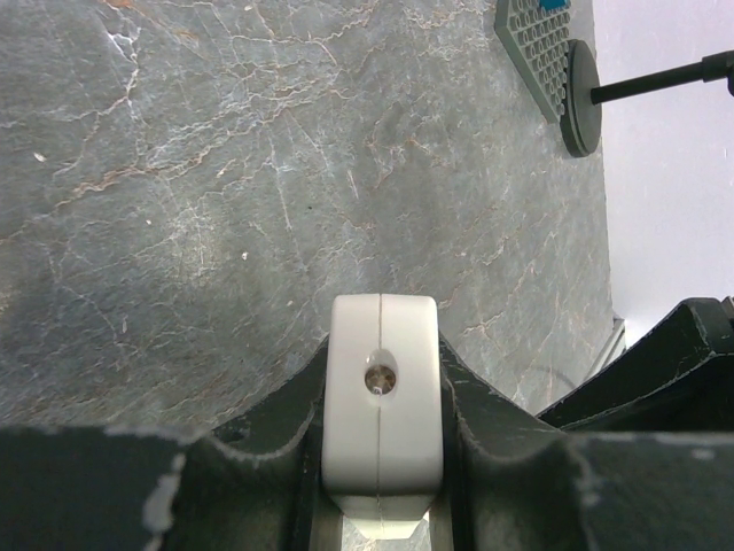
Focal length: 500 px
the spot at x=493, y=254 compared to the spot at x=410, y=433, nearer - The spot at x=410, y=433
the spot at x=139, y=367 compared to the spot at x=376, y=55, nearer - The spot at x=139, y=367
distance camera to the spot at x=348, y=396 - 8.3 centimetres
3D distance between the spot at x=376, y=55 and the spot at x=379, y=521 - 19.6 centimetres
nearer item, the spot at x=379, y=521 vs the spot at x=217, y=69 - The spot at x=379, y=521
